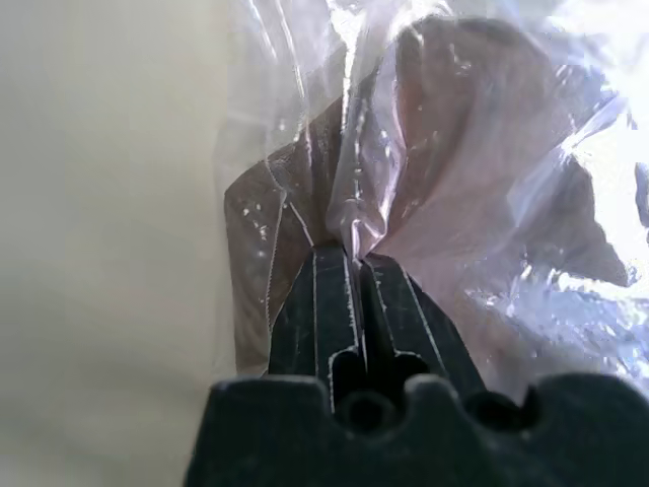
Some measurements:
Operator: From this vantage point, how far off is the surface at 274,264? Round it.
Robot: About 4in
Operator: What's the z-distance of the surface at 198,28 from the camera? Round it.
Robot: About 4in
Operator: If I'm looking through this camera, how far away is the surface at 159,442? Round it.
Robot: About 4in
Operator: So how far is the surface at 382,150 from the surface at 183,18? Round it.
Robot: About 3in
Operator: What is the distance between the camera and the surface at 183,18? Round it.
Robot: About 4in
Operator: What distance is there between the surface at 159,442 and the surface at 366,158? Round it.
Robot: About 4in
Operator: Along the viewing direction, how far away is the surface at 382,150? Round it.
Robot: About 4in
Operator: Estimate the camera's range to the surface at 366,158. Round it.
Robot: About 4in
